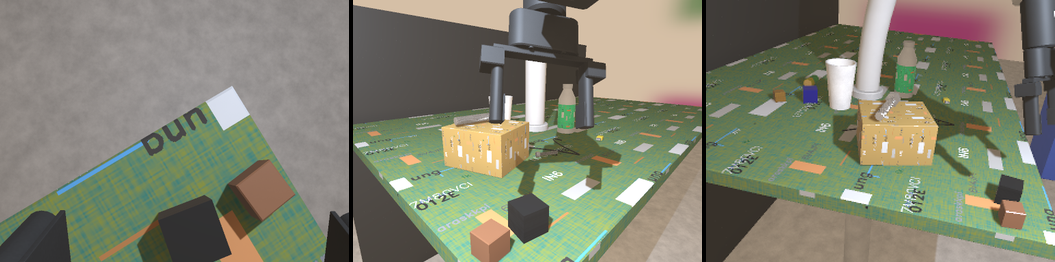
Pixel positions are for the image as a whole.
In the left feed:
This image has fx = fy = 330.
Pixel [152, 135] and the cube located at [194, 234]: which is further from the camera?
=> It's pixel [152, 135].
Which has the larger depth value, pixel [247, 155] or pixel [182, 218]?
=> I'd go with pixel [247, 155].
Based on this photo, what's the distance between pixel [182, 218] and the cube located at [194, 234] in millimetres?
=> Best guess: 12 millimetres.
How far is pixel [0, 224] located from pixel [85, 199] in millimetres?
=> I get 58 millimetres.
depth of pixel [0, 224]
I need it in millimetres.
=> Somewhere near 232 millimetres.
What's the distance to pixel [8, 17] from the camera position in millimetres?
=> Its depth is about 981 millimetres.
Of the two, pixel [85, 199] and pixel [68, 27], which is closest to the camera?
=> I'd say pixel [85, 199].
